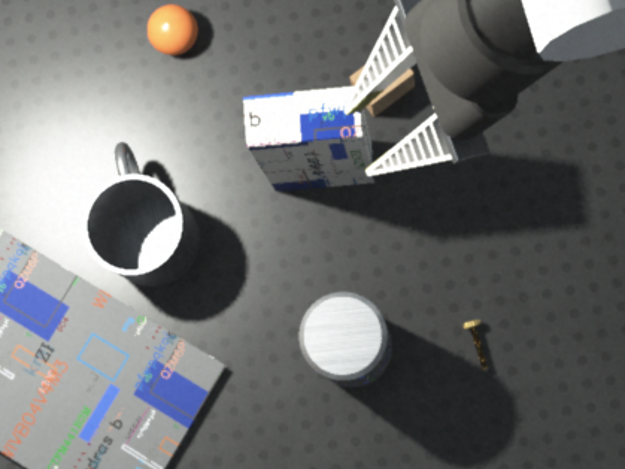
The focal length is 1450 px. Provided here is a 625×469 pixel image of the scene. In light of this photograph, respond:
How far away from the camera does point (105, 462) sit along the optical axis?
3.929 feet

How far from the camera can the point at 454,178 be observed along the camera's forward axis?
1.218m

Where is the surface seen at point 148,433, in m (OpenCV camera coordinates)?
(-0.135, 0.164, 1.198)

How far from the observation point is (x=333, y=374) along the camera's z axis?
108.1 centimetres

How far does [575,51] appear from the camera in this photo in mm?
658

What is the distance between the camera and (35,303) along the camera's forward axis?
122.2cm

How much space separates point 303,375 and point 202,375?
0.084 metres

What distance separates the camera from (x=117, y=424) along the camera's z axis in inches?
47.29

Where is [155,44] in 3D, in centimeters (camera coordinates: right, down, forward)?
(-13.3, -16.1, 122.6)

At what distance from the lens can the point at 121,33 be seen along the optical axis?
4.141ft

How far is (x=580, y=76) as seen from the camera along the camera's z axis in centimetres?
122.1

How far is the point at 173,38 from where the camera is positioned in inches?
47.92

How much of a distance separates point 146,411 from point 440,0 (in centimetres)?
57.6

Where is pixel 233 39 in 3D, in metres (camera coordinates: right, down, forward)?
(-0.068, -0.168, 1.252)
